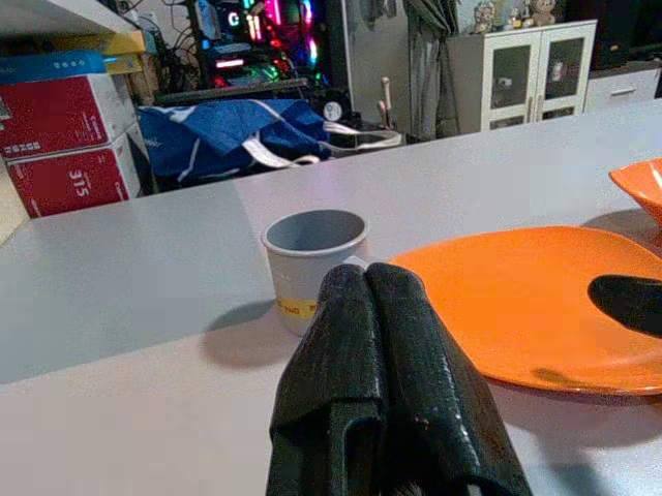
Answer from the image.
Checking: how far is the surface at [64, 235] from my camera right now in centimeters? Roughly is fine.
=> ~57 cm.
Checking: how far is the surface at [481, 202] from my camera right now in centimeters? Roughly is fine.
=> ~52 cm.
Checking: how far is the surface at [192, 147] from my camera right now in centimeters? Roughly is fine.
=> ~77 cm.
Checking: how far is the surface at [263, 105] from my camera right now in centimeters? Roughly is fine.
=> ~82 cm.
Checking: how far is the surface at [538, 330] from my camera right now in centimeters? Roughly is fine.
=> ~30 cm.
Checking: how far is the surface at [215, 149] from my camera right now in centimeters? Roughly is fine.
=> ~76 cm.
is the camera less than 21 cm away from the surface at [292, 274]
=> No.
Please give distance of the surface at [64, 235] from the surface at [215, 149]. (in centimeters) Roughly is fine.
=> ~29 cm.
